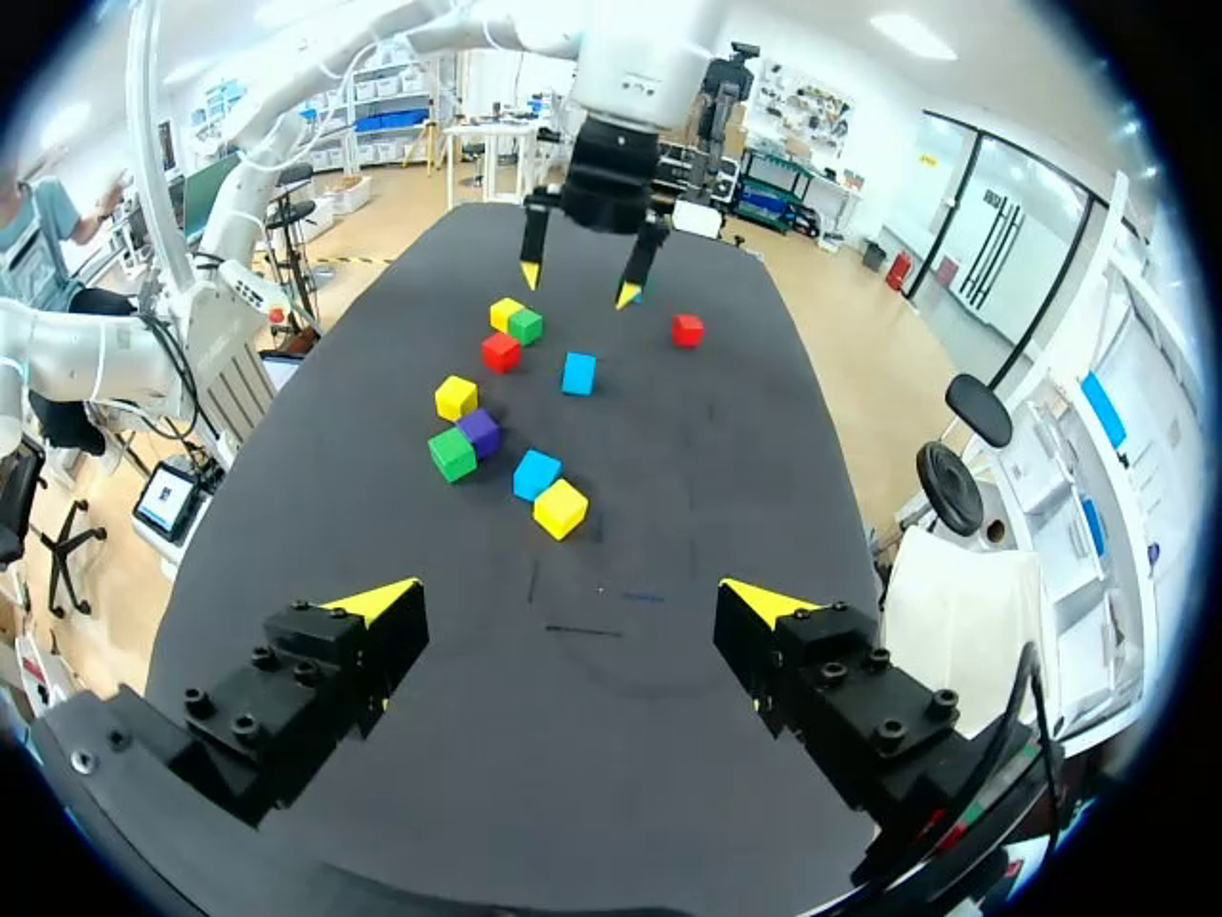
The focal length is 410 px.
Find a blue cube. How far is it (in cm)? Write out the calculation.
Pixel: (537, 472)
Endpoints: (523, 497), (547, 456)
Size in pixels = √((547 − 523)² + (497 − 456)²) = 48 px
Physical size ≈ 4.0 cm
Distance from the camera = focal length × physical size / size in pixels = 410 × 4.0 / 48 = 34.2 cm
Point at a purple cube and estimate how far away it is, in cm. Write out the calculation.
Pixel: (482, 430)
Endpoints: (469, 413), (494, 451)
Size in pixels = √((494 − 469)² + (451 − 413)²) = 45 px
Physical size ≈ 4.1 cm
Distance from the camera = focal length × physical size / size in pixels = 410 × 4.1 / 45 = 37.4 cm
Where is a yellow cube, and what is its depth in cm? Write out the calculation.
Pixel: (562, 505)
Endpoints: (545, 492), (577, 525)
Size in pixels = √((577 − 545)² + (525 − 492)²) = 46 px
Physical size ≈ 3.6 cm
Distance from the camera = focal length × physical size / size in pixels = 410 × 3.6 / 46 = 32.1 cm
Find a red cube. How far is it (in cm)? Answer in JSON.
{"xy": [503, 352], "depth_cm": 41.0}
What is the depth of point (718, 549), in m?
0.34
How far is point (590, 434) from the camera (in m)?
0.40
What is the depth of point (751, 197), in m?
3.21
